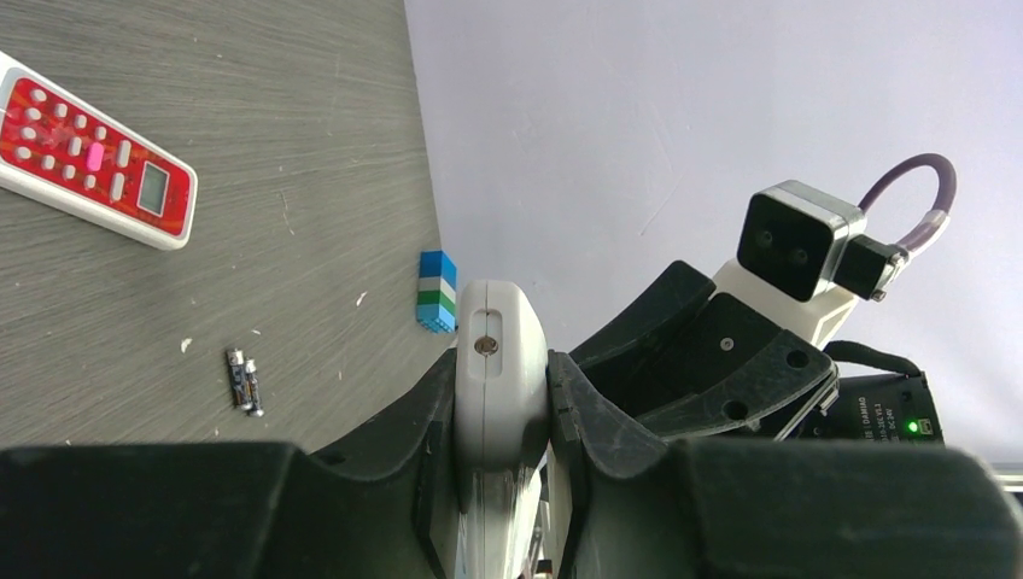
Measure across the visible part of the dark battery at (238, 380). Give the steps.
Physical span ~ 4.3 cm
Edge pixels: (232, 349), (245, 409)
Apparent span = sqrt((245 - 232)**2 + (409 - 349)**2) = 61 px
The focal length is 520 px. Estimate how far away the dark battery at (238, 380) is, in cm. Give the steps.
Depth = focal length * physical span / apparent span = 520 * 4.3 / 61 = 36.7 cm
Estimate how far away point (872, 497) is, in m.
0.032
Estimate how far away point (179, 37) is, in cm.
33.2
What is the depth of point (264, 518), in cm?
3.4
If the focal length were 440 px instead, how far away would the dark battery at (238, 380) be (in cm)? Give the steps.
Depth = focal length * physical span / apparent span = 440 * 4.3 / 61 = 31.0 cm
